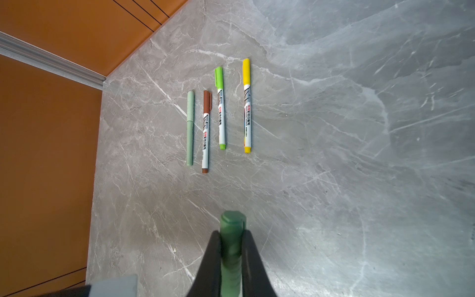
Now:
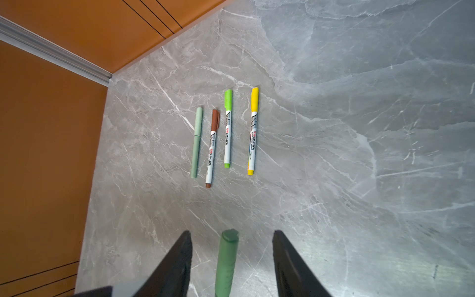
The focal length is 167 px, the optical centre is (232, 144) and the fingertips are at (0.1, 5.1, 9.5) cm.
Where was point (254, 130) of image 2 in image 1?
[248, 103]
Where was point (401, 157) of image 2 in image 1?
[418, 104]
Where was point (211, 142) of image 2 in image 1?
[204, 125]
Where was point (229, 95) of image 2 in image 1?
[219, 72]
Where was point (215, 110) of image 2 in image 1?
[206, 91]
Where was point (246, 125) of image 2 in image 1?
[240, 101]
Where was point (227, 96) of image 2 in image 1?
[217, 73]
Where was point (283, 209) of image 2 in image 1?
[286, 184]
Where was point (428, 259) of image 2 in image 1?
[463, 217]
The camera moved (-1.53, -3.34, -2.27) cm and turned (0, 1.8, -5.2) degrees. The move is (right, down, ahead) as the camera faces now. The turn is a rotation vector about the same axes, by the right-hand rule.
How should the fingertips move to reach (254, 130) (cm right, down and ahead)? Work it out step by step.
Same point in image 1: (248, 103)
Lens distortion: small, but non-square pixels can throw off triangulation
Depth by eye ≈ 28.1 cm
Right of the camera = (x − centre x) × depth / focal length = (254 − 232) × 28.1 / 167 = 3.7 cm
Down from the camera = (y − centre y) × depth / focal length = (130 − 144) × 28.1 / 167 = -2.4 cm
Offset = (right, down, depth) − fingertips = (3.7, -2.4, 28.1) − (0.1, 5.1, 9.5) = (3.6, -7.5, 18.6) cm
Between the fingers? no
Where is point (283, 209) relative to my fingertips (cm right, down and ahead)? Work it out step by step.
Same point in image 1: (286, 184)
Lens distortion: small, but non-square pixels can throw off triangulation
Depth by eye ≈ 24.2 cm
Right of the camera ≈ 7.4 cm
Down from the camera ≈ 8.8 cm
Offset = (right, down, depth) − fingertips = (7.4, 8.8, 24.2) − (0.1, 5.1, 9.5) = (7.3, 3.7, 14.7) cm
Between the fingers? no
